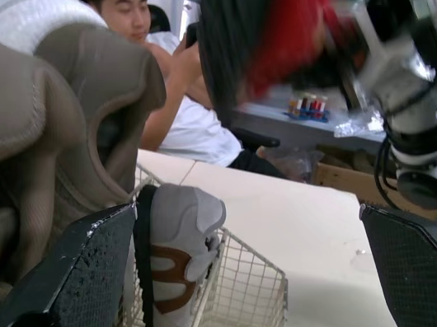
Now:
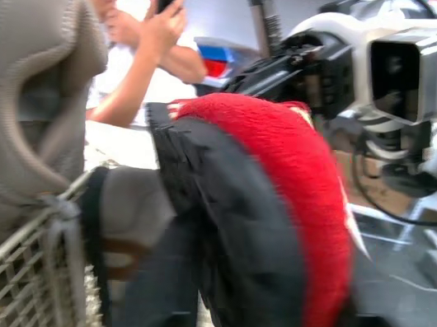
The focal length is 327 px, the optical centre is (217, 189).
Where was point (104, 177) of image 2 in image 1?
[152, 193]
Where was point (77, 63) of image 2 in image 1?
[144, 101]
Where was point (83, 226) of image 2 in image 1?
[136, 233]
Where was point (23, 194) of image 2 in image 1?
[95, 204]
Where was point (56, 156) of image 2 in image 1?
[118, 174]
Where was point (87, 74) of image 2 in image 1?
[150, 109]
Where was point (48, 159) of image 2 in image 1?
[112, 176]
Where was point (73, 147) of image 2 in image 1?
[130, 167]
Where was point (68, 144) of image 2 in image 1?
[126, 165]
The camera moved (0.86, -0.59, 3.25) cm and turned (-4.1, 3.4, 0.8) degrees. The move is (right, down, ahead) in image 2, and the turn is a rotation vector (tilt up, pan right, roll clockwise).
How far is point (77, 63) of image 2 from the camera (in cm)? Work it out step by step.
Match in image 1: (144, 101)
Lens distortion: small
Corrected for the turn = (144, 101) rotated by (4.1, -3.4, -0.8) degrees = (120, 75)
Parallax in x = 120 - 77 = 43 px
Pixels from centre = 120 - 217 = -97 px
Depth = (focal length * move right - pixels from centre * move ahead) / parallax = (327 * 0.86 - (-97) * 3.25) / 43 = (281.22 - (-315.25)) / 43 = 596.47 / 43 = 13.9 cm
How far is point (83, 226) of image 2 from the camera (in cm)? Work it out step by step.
Match in image 1: (136, 233)
Lens distortion: small
Corrected for the turn = (136, 233) rotated by (4.1, -3.4, -0.8) degrees = (116, 211)
Parallax in x = 116 - 83 = 33 px
Pixels from centre = 116 - 217 = -101 px
Depth = (focal length * move right - pixels from centre * move ahead) / parallax = (327 * 0.86 - (-101) * 3.25) / 33 = (281.22 - (-328.25)) / 33 = 609.47 / 33 = 18.5 cm
